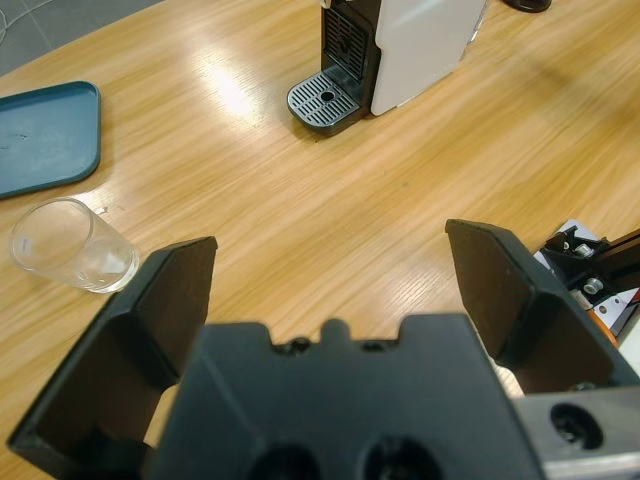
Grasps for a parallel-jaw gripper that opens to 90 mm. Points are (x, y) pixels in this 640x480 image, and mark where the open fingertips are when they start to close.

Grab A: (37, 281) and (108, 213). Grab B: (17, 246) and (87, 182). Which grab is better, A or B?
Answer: A

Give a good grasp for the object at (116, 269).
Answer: [[39, 285], [102, 208]]

